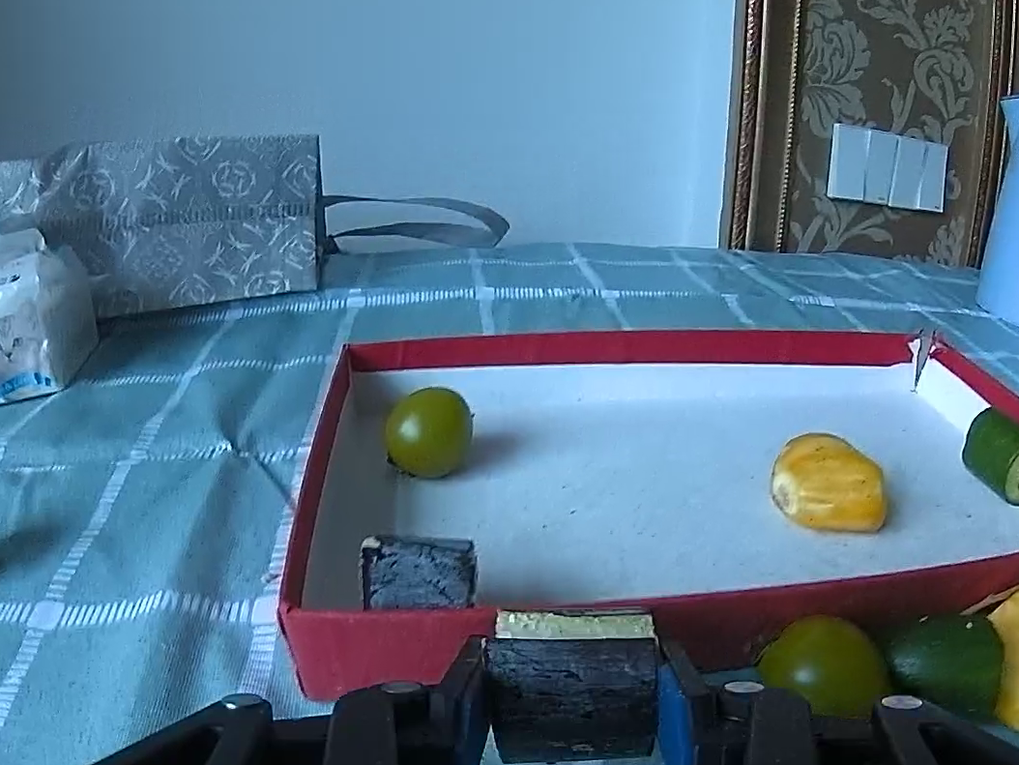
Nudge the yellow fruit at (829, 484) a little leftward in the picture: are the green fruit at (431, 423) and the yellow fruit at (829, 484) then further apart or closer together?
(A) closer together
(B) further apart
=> A
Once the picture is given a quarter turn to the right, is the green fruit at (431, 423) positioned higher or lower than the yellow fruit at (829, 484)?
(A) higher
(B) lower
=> A
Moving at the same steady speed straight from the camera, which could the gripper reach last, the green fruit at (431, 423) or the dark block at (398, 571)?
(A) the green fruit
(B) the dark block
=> A
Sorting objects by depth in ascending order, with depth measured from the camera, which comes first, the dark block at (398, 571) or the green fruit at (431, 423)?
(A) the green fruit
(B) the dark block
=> B
